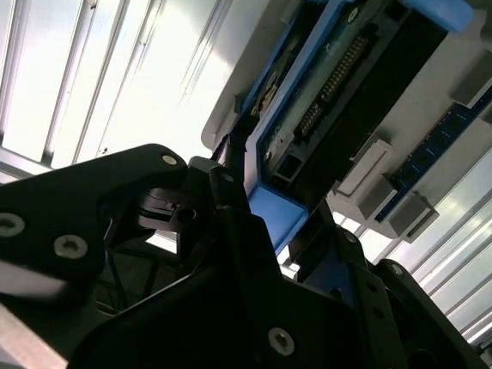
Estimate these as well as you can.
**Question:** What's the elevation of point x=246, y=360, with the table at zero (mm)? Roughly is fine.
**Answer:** 221 mm

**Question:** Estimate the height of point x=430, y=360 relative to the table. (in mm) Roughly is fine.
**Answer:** 206 mm

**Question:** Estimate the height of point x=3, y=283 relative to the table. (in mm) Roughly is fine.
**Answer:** 217 mm

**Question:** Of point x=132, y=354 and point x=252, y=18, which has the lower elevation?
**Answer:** point x=252, y=18

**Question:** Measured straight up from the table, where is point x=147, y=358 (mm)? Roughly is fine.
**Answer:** 224 mm

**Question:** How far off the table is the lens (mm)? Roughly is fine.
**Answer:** 261 mm

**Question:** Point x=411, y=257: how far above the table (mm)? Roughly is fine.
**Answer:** 0 mm

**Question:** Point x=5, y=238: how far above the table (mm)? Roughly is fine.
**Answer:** 212 mm

